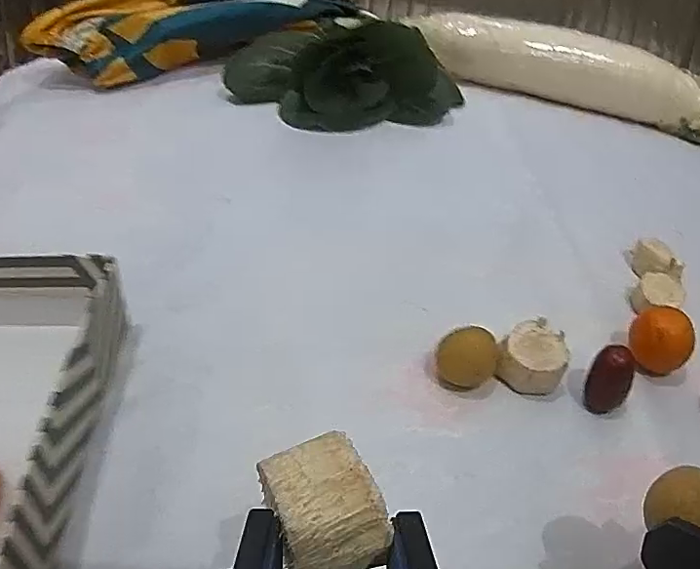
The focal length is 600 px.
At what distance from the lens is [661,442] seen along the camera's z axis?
219mm

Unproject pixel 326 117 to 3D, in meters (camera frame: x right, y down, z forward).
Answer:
(-0.016, -0.117, 0.408)

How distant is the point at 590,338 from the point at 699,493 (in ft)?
0.452

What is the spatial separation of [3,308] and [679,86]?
545 millimetres

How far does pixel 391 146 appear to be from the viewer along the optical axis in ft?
1.283

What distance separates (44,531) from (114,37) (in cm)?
42.8

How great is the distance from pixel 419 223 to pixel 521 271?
0.198 ft

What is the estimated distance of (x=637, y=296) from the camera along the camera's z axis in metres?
0.283

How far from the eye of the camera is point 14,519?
0.428 feet

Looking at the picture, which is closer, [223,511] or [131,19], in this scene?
[223,511]

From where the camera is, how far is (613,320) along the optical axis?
27.7 cm

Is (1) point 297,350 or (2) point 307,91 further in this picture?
(2) point 307,91

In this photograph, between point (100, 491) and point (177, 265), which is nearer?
point (100, 491)

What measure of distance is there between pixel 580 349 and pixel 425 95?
0.243 meters

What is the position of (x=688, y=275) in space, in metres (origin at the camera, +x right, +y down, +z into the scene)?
(0.201, -0.013, 0.319)

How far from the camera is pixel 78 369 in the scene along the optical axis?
0.183 meters

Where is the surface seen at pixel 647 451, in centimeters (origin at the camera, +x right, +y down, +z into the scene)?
(12.1, 6.3, 21.5)

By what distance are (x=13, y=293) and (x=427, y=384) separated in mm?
177

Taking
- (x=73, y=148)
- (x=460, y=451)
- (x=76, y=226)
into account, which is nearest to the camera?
(x=460, y=451)

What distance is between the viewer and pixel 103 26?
446 mm

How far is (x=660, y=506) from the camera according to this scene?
136 mm

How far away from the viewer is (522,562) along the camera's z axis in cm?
17.5

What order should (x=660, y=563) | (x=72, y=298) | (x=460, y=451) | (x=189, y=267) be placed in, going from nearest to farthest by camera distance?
(x=660, y=563) → (x=460, y=451) → (x=72, y=298) → (x=189, y=267)
